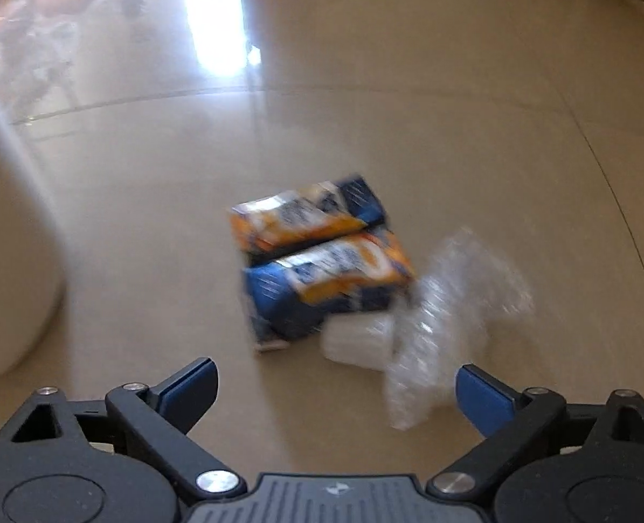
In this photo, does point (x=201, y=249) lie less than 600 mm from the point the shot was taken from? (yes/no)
yes
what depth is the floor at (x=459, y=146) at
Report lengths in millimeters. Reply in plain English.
From where the picture was taken, the floor at (x=459, y=146) is about 390 mm away.
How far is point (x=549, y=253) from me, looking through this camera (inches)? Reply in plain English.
In this image, the depth of point (x=549, y=253) is roughly 12.6 in.
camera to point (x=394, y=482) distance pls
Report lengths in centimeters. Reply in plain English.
From where the picture was taken, point (x=394, y=482) is about 5.7 cm away.
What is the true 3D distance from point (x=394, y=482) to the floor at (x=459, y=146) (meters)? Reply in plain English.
A string stretched from point (x=394, y=482) to the floor at (x=459, y=146) would measure 0.391 m.
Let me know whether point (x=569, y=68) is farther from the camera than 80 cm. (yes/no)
no
